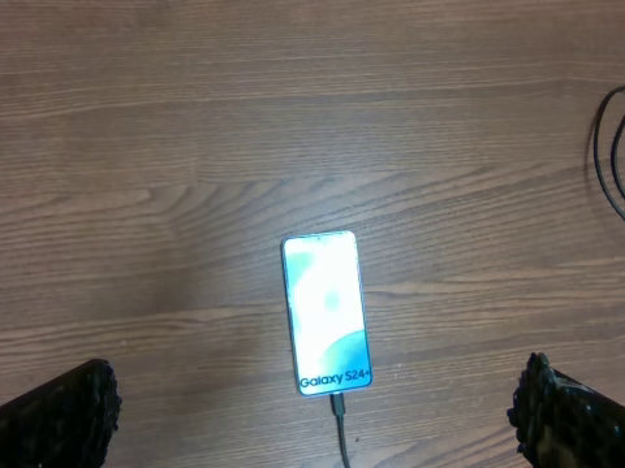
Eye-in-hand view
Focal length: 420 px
Q: How far ahead of the fingertips, along the gripper's axis, is the phone at <324, 291>? Report lengths in centimeters.
A: It's 28.8 centimeters.
